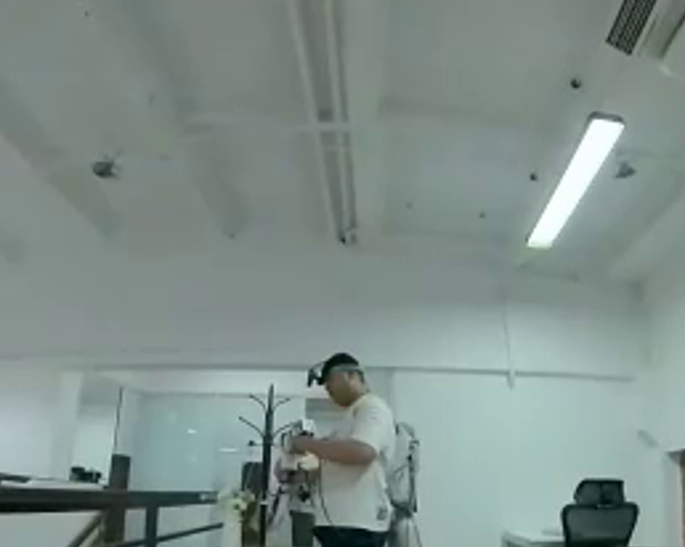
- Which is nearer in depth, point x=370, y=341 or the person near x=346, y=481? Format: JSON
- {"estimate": "person near x=346, y=481"}
